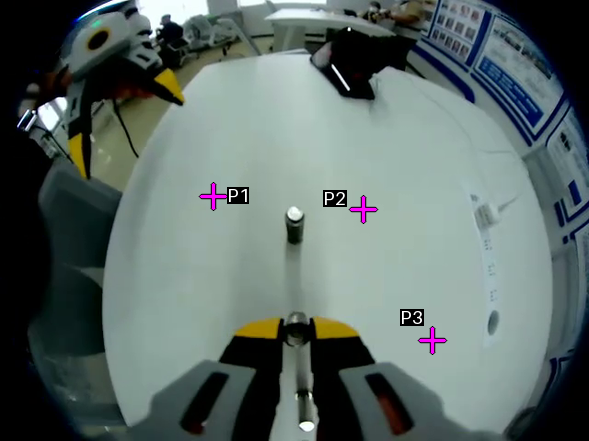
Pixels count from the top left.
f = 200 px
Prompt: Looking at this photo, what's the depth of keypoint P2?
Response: around 21.2 cm

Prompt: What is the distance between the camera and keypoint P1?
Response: around 21.6 cm

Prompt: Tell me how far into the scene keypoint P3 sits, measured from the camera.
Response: around 15.6 cm

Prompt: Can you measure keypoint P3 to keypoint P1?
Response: around 31.5 cm

